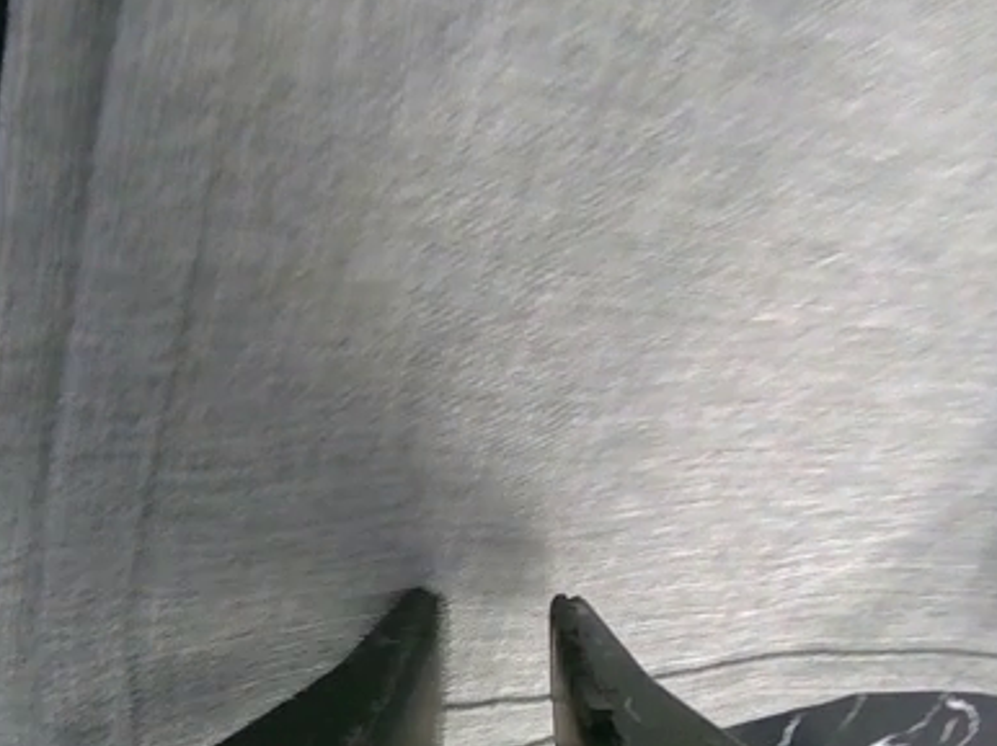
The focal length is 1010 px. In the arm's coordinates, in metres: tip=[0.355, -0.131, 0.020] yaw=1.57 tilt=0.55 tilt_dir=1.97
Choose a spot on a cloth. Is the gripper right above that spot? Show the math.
Cloth: at (789, 256)
Going straight down, the gripper lands at: (476, 590)
Offset right in the image ~ 0.049 m
Offset up in the image ~ 0.046 m
Image right, in the arm's axes = (cos(yaw), sin(yaw)) = (cos(1.57), sin(1.57)) = (0.001, 1.000)
Image up, in the arm's axes = (-sin(yaw), cos(yaw)) = (-1.000, 0.001)
Move = offset right * image right + offset up * image up = 0.049 * (0.001, 1.000) + 0.046 * (-1.000, 0.001) = (-0.046, 0.049) m
Target = tip + move = (0.355, -0.131) + (-0.046, 0.049) = (0.309, -0.082) m
Distance to move = sqrt((-0.046)**2 + 0.049**2) = 0.067 m
Lined up (within 0.02 m)? 0.067 >= 0.02, so no
